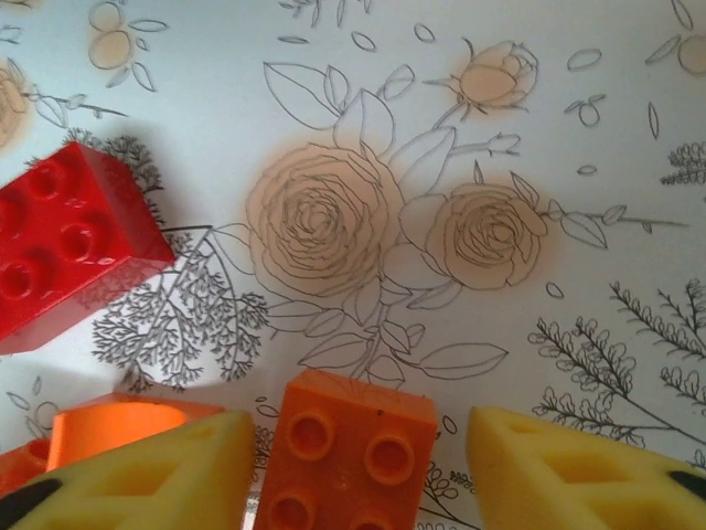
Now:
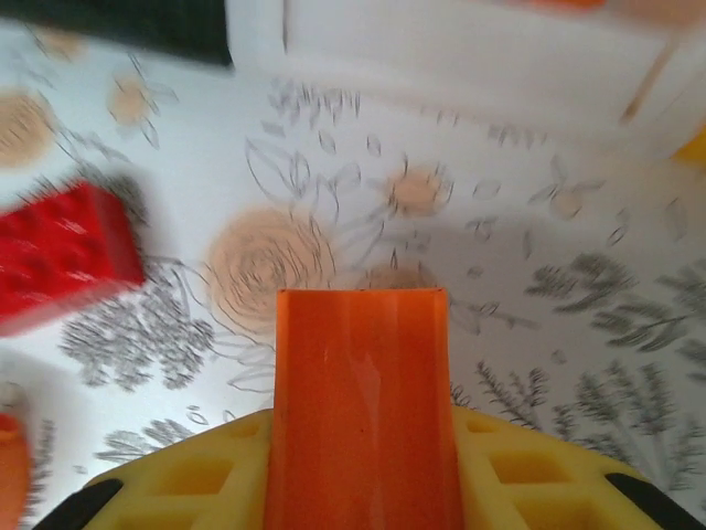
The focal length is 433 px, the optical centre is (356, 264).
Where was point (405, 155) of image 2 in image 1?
[467, 39]
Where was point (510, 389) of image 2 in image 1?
[661, 312]
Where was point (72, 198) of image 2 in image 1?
[61, 163]
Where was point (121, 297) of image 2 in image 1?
[150, 281]
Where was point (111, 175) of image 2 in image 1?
[108, 137]
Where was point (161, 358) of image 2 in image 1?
[211, 346]
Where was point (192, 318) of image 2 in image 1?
[238, 292]
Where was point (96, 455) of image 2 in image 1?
hidden
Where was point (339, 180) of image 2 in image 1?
[388, 88]
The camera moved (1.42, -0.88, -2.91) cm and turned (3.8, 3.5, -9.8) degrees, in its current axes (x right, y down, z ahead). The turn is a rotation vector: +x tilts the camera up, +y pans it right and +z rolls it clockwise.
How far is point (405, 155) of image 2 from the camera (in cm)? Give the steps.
Same point in image 1: (467, 39)
Lens distortion: small
Without the rotation = (467, 39) rotated by (-3.8, -3.5, 9.8) degrees = (469, 96)
Shift in x = 469 - 405 = 64 px
Pixels from centre = 469 - 356 = 113 px
Depth = (focal length × move right - pixels from centre × move ahead) / shift = (433 × 1.42 - 113 × (-2.91)) / 64 = (614.86 - (-328.83)) / 64 = 943.69 / 64 = 14.7 cm
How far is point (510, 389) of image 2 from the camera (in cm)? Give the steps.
Same point in image 1: (661, 312)
Lens distortion: small
Without the rotation = (661, 312) rotated by (-3.8, -3.5, 9.8) degrees = (612, 387)
Shift in x = 612 - 510 = 102 px
Pixels from centre = 612 - 356 = 256 px
Depth = (focal length × move right - pixels from centre × move ahead) / shift = (433 × 1.42 - 256 × (-2.91)) / 102 = (614.86 - (-744.96)) / 102 = 1359.82 / 102 = 13.3 cm
